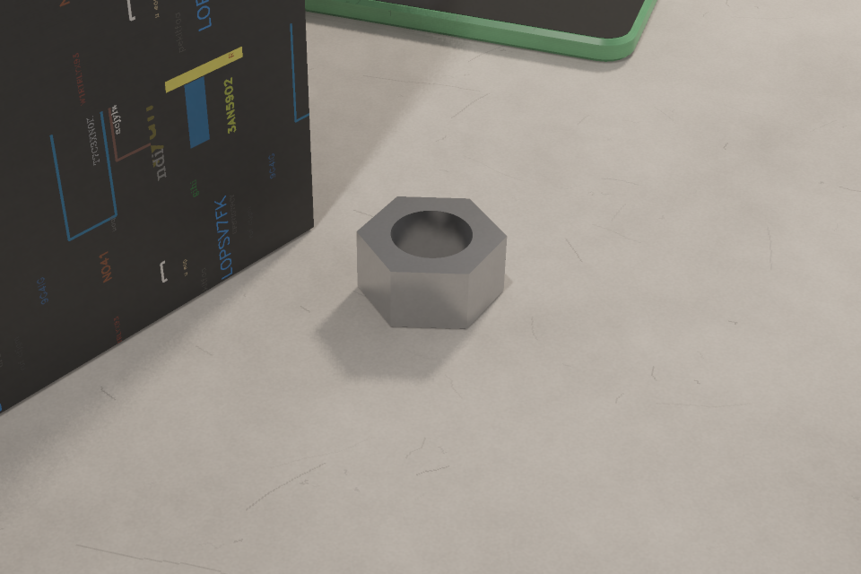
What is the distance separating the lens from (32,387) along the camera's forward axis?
31.7 cm

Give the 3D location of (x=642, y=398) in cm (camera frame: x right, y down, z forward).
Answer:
(4.9, 2.6, 32.1)

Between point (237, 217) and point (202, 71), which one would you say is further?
point (237, 217)

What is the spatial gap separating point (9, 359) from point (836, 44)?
291 mm

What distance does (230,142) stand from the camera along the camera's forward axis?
33.3 centimetres

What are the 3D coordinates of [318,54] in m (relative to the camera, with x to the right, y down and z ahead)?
(-0.036, -0.075, 0.450)

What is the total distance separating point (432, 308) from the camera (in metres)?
0.336

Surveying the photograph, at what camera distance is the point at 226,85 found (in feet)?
1.062

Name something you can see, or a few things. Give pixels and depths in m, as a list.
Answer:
- nut [430, 281]: 0.331 m

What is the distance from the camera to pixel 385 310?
34.0cm

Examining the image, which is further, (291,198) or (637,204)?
(637,204)

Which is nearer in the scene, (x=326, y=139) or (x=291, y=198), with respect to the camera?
(x=291, y=198)

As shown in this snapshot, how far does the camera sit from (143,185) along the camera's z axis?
31.7 cm

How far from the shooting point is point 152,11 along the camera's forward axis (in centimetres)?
29.7

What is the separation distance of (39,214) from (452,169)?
136mm

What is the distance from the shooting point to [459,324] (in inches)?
13.35

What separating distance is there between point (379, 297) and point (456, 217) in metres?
0.029

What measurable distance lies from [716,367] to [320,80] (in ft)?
0.556
